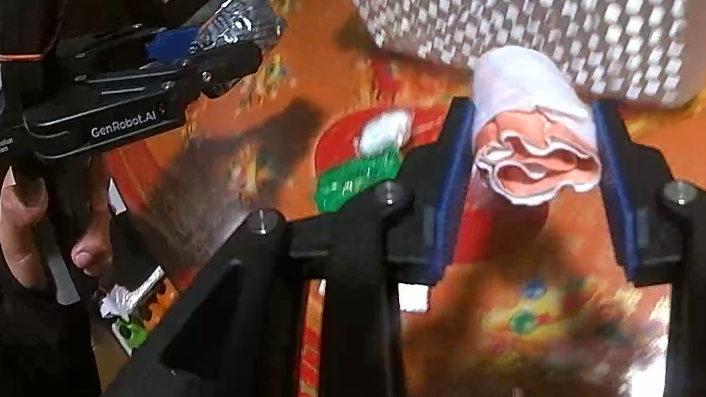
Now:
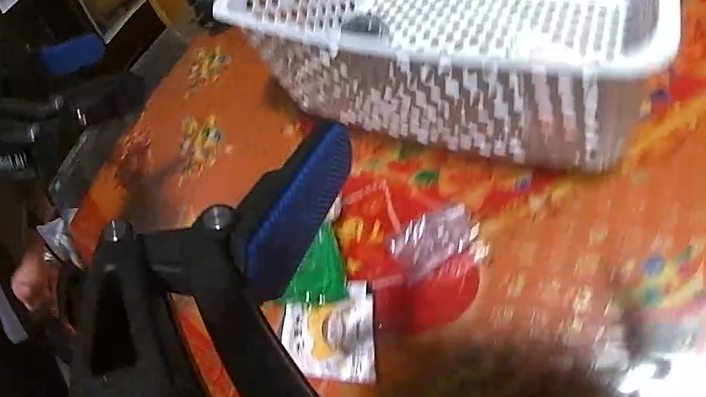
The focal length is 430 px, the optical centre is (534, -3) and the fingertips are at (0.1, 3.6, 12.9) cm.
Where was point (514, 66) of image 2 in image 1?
out of view
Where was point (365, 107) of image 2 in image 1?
[448, 31]
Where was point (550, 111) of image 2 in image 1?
[638, 24]
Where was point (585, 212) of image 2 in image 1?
[659, 147]
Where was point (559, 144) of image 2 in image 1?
[641, 67]
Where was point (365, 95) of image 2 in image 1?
[452, 15]
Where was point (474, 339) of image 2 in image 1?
[538, 269]
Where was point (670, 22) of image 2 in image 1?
out of view
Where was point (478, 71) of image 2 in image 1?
out of view
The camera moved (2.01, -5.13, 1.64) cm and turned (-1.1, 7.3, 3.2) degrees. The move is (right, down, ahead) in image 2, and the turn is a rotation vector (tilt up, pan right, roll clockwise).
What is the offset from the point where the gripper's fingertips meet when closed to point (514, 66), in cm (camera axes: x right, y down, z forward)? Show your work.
In image 1: out of view, so can't triangulate
Depth by eye ~ 19.1 cm
Right of the camera = (x - centre x) * depth / focal length = (514 - 534) * 19.1 / 430 = -0.9 cm
Down from the camera = (y - centre y) * depth / focal length = (66 - (-3)) * 19.1 / 430 = 3.1 cm
Offset = (right, down, depth) - fingertips = (-0.9, 3.1, 19.1) - (0.1, 3.6, 12.9) = (-1.0, -0.5, 6.2) cm
Between the fingers? no
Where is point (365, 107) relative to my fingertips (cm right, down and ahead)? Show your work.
In image 1: (448, 31)
Lens distortion: too large to triangulate
Depth by eye ~ 26.5 cm
Right of the camera ~ -11.2 cm
Down from the camera ~ 7.3 cm
Offset = (right, down, depth) - fingertips = (-11.2, 7.3, 26.5) - (0.1, 3.6, 12.9) = (-11.3, 3.7, 13.6) cm
Between the fingers? no
